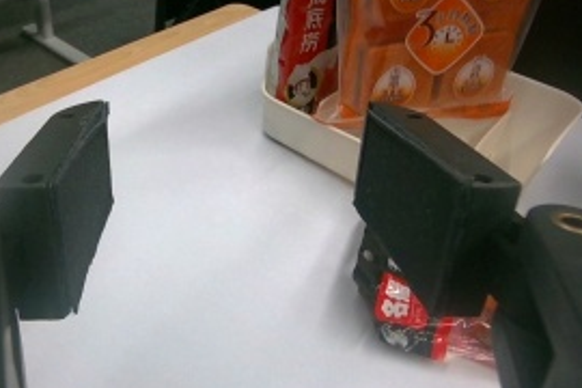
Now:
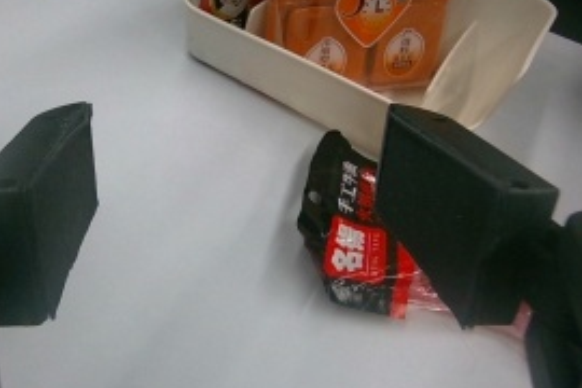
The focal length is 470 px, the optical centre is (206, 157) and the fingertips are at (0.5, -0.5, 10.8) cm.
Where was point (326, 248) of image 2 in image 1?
[377, 298]
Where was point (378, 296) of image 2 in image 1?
[422, 341]
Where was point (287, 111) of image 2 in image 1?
[347, 183]
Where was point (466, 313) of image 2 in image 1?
[434, 304]
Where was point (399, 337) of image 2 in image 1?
[440, 377]
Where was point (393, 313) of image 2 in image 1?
[434, 355]
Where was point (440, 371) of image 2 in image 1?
out of view
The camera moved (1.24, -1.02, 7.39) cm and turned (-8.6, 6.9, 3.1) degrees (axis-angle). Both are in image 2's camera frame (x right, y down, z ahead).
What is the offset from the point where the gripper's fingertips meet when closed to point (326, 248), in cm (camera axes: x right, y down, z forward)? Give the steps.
Same point in image 1: (377, 298)
Lens distortion: small
Without the rotation = (377, 298) rotated by (8.6, -6.9, -3.1) degrees = (316, 213)
Disparity in y = 213 − 248 = -35 px
Pixels from centre = 213 − 157 = 56 px
Depth = (focal length × move down − pixels from centre × move ahead) / disparity = (470 × (-1.02) − 56 × 7.39) / (-35) = (-479.4 − 413.84) / (-35) = -893.24 / (-35) = 25.5 cm
Right of the camera = (x − centre x) × depth / focal length = (326 − 206) × 25.5 / 470 = 6.5 cm
Down from the camera = (y − centre y) × depth / focal length = (248 − 157) × 25.5 / 470 = 4.9 cm
Offset = (right, down, depth) − fingertips = (6.5, 4.9, 25.5) − (0.5, -0.5, 10.8) = (6.0, 5.4, 14.7) cm
Between the fingers? no
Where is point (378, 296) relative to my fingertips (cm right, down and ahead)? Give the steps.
Same point in image 1: (422, 341)
Lens distortion: small
Without the rotation = (422, 341) rotated by (8.6, -6.9, -3.1) degrees = (356, 248)
Disparity in y = 248 − 296 = -48 px
Pixels from centre = 248 − 157 = 91 px
Depth = (focal length × move down − pixels from centre × move ahead) / disparity = (470 × (-1.02) − 91 × 7.39) / (-48) = (-479.4 − 672.49) / (-48) = -1151.89 / (-48) = 24.0 cm
Right of the camera = (x − centre x) × depth / focal length = (378 − 206) × 24.0 / 470 = 8.8 cm
Down from the camera = (y − centre y) × depth / focal length = (296 − 157) × 24.0 / 470 = 7.1 cm
Offset = (right, down, depth) − fingertips = (8.8, 7.1, 24.0) − (0.5, -0.5, 10.8) = (8.3, 7.6, 13.2) cm
Between the fingers? no
